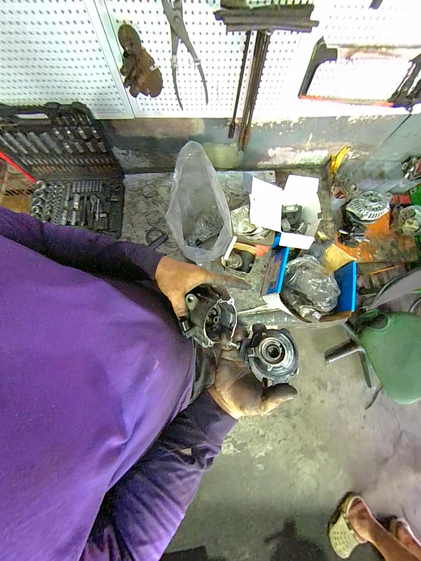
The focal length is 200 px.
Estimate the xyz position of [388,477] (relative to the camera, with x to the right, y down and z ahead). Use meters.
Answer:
(1.085, 1.204, 1.193)

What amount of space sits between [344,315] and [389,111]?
764 mm

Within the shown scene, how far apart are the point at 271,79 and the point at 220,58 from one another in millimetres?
155

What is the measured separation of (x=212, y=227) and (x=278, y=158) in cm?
45.9

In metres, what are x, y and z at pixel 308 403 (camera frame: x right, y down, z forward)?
(0.624, 0.782, 1.244)

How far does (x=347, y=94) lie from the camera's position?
626 millimetres

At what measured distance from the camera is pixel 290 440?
1193 millimetres

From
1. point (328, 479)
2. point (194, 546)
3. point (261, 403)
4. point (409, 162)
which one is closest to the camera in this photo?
point (261, 403)

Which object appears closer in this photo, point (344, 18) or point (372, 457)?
point (344, 18)

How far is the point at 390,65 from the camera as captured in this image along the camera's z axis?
21.34 inches

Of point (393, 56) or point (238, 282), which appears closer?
point (238, 282)

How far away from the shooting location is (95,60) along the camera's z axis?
52.1 cm

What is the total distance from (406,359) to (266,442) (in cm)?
91.5

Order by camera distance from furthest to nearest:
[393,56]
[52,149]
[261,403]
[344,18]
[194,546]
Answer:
[194,546] → [52,149] → [393,56] → [344,18] → [261,403]

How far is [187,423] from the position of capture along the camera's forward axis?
12.35 inches

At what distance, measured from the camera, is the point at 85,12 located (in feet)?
1.45

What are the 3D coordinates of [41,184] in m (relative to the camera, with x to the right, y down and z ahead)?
(-0.731, -0.413, 0.843)

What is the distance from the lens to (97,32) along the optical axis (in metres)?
0.47

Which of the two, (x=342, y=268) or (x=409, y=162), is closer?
(x=342, y=268)

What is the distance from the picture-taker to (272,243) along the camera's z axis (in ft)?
2.40

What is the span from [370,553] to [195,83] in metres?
2.48

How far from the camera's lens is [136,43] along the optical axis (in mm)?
468

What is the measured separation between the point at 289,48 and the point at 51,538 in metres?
0.93
